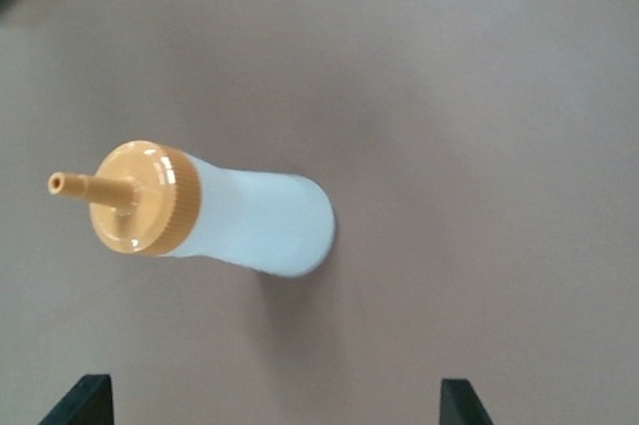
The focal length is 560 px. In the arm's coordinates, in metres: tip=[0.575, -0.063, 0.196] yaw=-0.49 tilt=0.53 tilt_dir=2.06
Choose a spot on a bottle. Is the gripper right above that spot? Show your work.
Bottle: at (162, 202)
Going straight down, the gripper lands at: (436, 334)
Gap right in the picture ~ -0.077 m
Gap up in the picture ~ 0.066 m
Picture right, in the arm's axes = (cos(yaw), sin(yaw)) = (cos(-0.49), sin(-0.49)) = (0.882, -0.471)
Picture up, in the arm's axes = (-sin(yaw), cos(yaw)) = (0.471, 0.882)
Move = gap right * picture right + gap up * picture up = -0.077 * (0.882, -0.471) + 0.066 * (0.471, 0.882) = (-0.037, 0.094) m
Target = tip + move = (0.575, -0.063) + (-0.037, 0.094) = (0.538, 0.031) m
Distance to move = sqrt((-0.037)**2 + 0.094**2) = 0.101 m
Lined up (within 0.02 m)? 0.101 >= 0.02, so no
